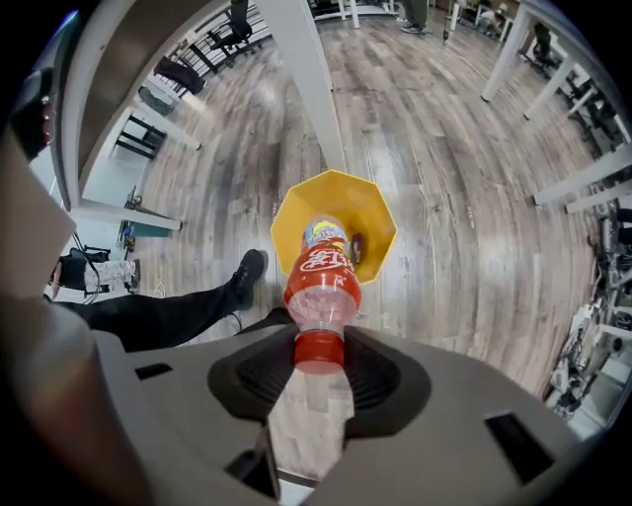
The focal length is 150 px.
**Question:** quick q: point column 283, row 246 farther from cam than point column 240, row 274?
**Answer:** No

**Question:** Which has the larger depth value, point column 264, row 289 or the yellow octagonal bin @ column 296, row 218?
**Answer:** point column 264, row 289

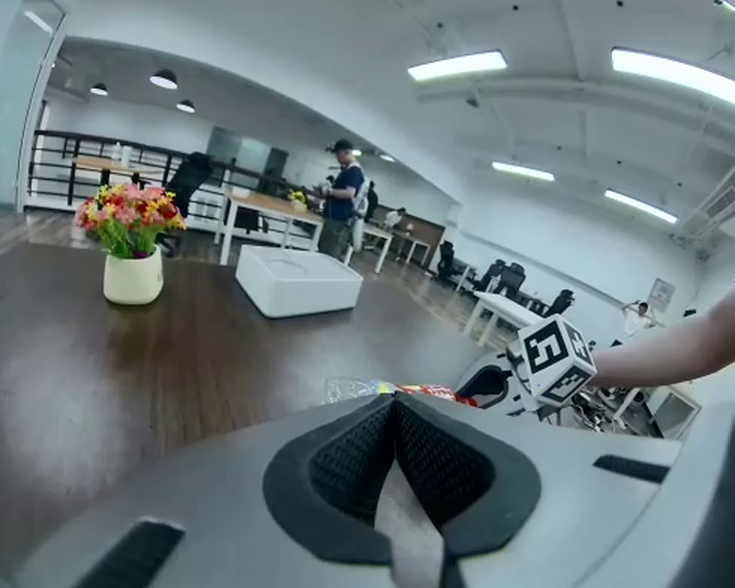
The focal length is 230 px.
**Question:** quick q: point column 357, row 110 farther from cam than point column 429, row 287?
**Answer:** No

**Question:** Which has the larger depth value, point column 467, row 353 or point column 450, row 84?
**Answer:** point column 450, row 84

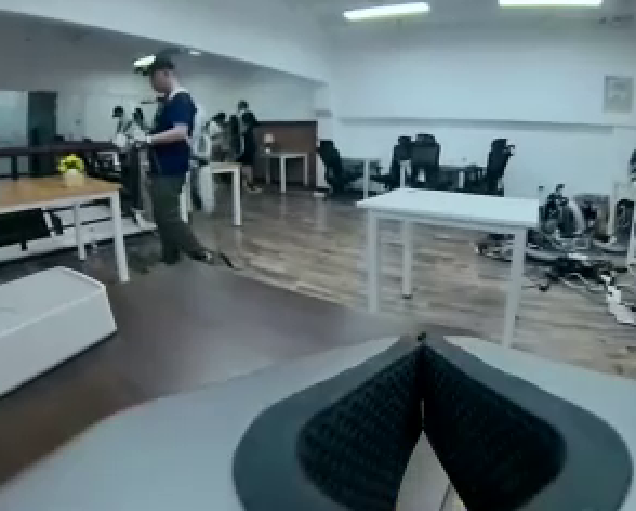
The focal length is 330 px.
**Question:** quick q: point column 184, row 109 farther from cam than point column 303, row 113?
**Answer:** No

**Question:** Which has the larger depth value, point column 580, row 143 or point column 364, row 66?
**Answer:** point column 364, row 66

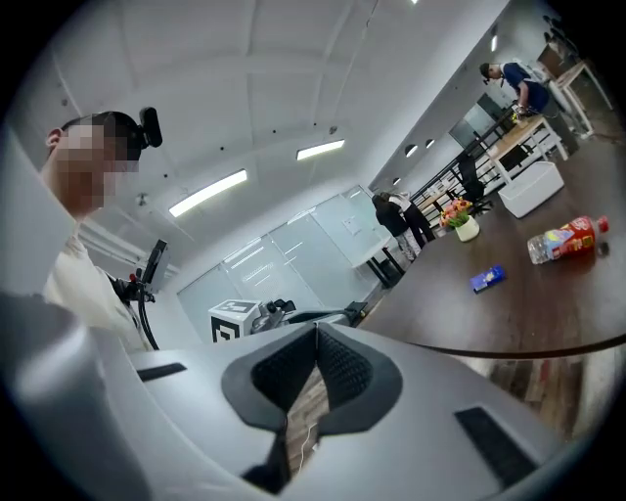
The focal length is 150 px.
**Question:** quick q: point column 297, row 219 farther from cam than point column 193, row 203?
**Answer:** Yes

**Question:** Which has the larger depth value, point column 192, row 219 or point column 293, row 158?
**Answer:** point column 293, row 158

